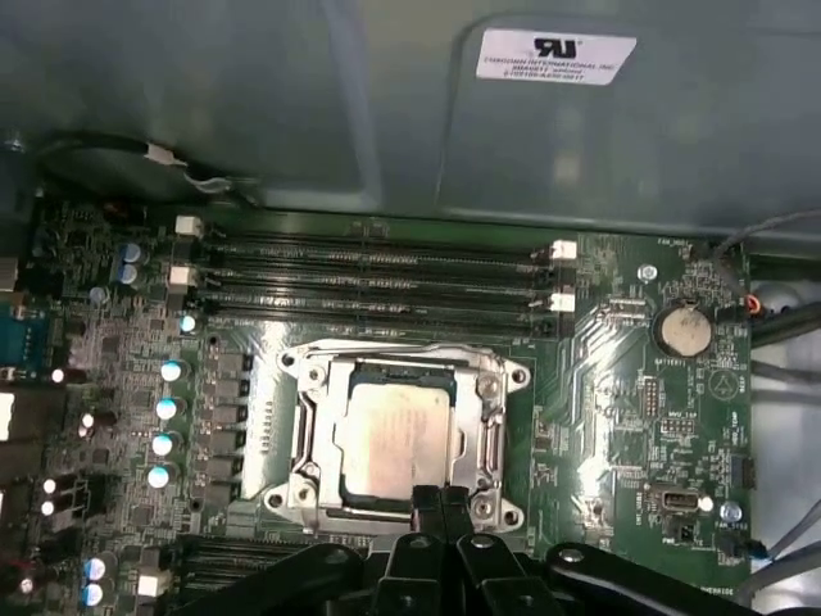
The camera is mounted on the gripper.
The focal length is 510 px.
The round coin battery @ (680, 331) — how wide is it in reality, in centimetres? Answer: 2.3 centimetres
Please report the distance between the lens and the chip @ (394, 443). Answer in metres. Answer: 0.197 metres
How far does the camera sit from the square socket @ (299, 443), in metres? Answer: 0.200 metres
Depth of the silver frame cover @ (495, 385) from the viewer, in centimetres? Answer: 20.1 centimetres
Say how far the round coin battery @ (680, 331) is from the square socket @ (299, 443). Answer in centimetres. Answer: 15.8 centimetres
